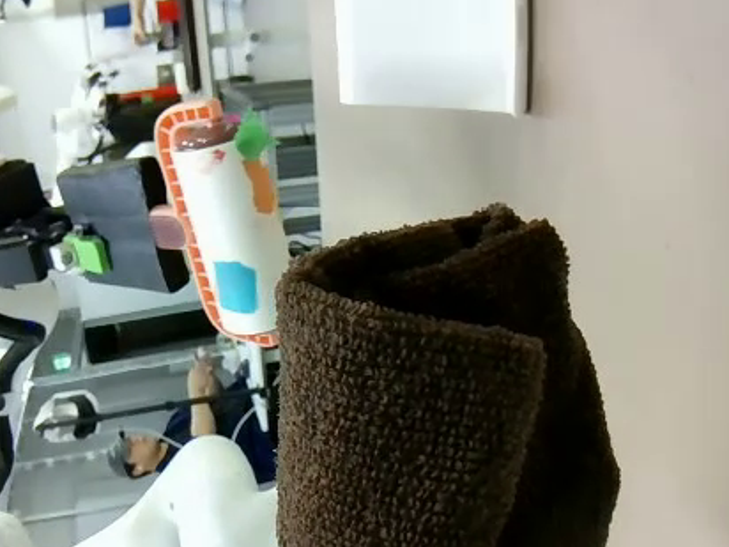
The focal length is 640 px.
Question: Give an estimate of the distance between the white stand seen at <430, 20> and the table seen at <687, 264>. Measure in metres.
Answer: Best guess: 0.199 metres.

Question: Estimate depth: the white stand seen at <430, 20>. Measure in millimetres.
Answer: About 359 millimetres.

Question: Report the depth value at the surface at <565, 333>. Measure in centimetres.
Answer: That's 10.8 centimetres.

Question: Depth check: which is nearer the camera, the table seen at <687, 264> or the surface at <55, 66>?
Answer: It looks like the table seen at <687, 264> is nearer.

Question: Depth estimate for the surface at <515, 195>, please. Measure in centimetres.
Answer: It's 39.8 centimetres away.

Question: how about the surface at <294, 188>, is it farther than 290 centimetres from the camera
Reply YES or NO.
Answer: NO

